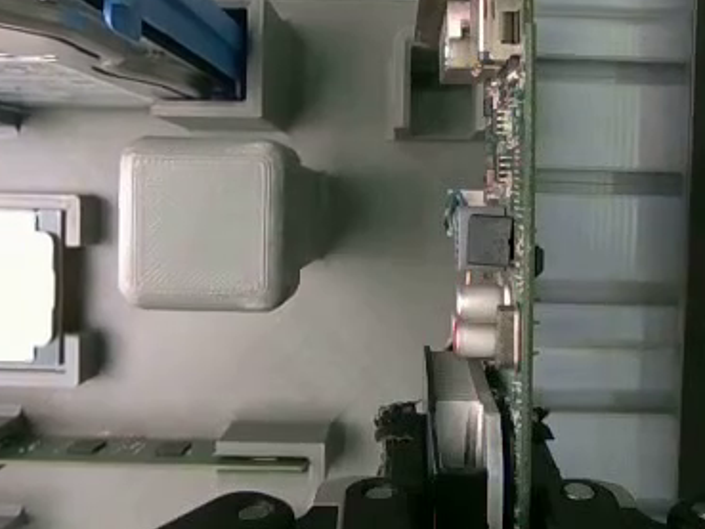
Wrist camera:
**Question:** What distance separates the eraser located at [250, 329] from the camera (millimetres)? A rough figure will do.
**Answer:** Not visible

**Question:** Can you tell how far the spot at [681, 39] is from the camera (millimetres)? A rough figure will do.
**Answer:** 252 mm

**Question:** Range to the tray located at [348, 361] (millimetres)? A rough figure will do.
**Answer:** 269 mm

